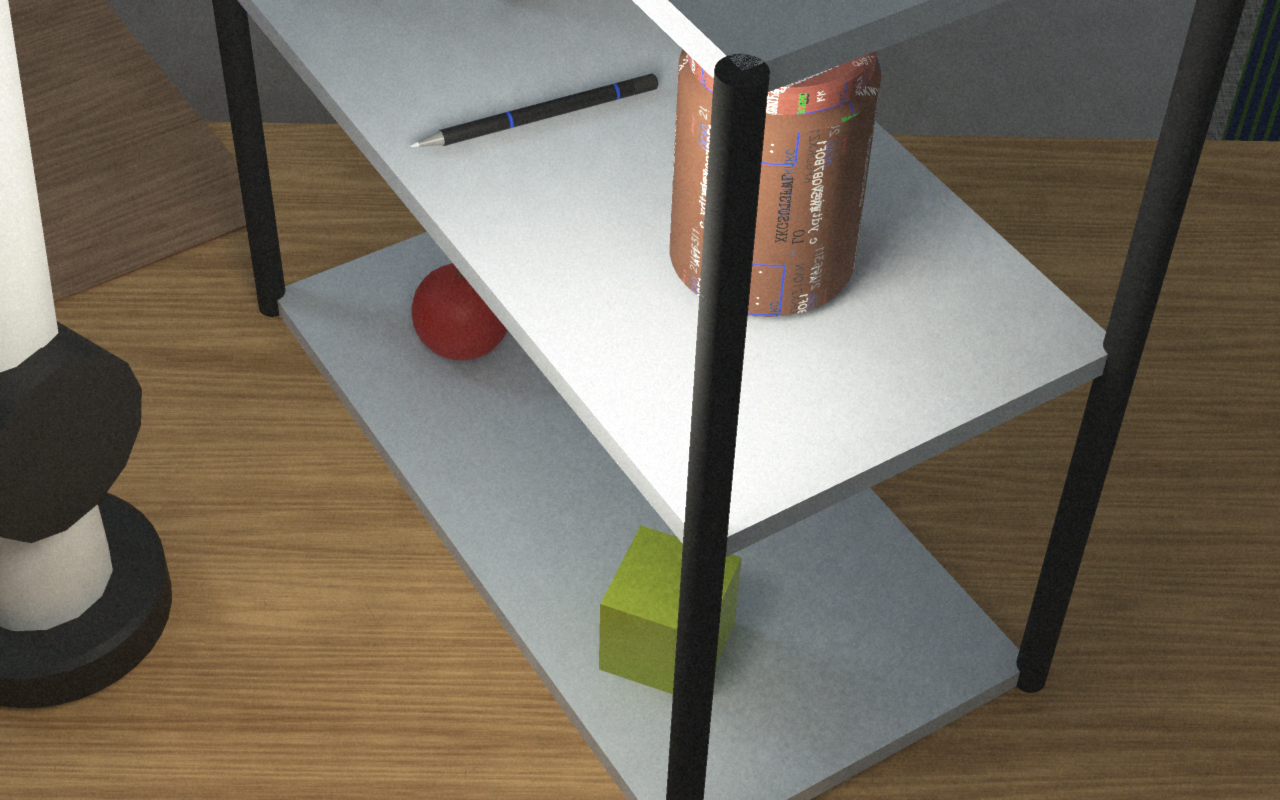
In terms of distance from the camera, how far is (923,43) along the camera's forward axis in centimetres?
180.5

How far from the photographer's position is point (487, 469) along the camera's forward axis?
1218 millimetres

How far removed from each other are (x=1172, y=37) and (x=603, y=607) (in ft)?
3.199

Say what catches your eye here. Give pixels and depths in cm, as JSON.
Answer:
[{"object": "cube", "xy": [653, 610], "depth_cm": 107.5}]

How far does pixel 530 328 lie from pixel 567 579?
256mm

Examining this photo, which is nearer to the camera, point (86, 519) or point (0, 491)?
point (0, 491)

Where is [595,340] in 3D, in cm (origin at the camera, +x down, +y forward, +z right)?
(-2.8, 94.1, -2.1)

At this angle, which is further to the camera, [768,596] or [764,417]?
[768,596]

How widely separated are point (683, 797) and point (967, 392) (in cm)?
24.1

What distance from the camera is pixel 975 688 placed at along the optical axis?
44.01 inches

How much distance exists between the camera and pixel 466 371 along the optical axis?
127.4cm

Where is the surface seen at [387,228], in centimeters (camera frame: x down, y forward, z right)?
(-11.7, 138.4, -17.2)

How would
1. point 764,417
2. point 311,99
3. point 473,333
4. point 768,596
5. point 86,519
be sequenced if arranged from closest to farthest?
point 764,417, point 86,519, point 768,596, point 473,333, point 311,99

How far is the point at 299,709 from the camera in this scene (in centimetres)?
111.3

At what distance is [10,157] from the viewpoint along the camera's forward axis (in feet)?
2.972

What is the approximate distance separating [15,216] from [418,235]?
1.495 feet

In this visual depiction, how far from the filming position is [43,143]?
1.432 metres

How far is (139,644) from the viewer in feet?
3.669
